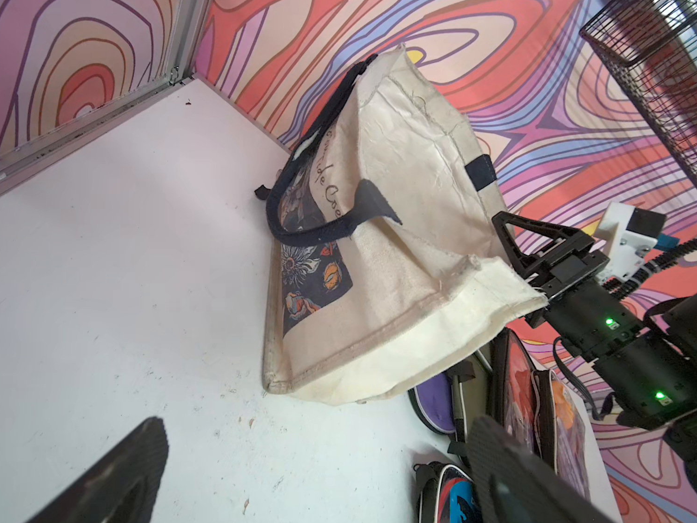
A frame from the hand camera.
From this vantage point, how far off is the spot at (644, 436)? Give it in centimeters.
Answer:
81.4 centimeters
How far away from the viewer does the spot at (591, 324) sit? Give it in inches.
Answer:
12.7 inches
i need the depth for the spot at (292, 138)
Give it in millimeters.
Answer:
589 millimeters
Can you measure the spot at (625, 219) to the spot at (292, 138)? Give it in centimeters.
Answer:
49.0 centimeters
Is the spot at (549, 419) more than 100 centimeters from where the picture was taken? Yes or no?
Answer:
No
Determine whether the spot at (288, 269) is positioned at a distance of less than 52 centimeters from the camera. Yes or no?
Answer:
Yes
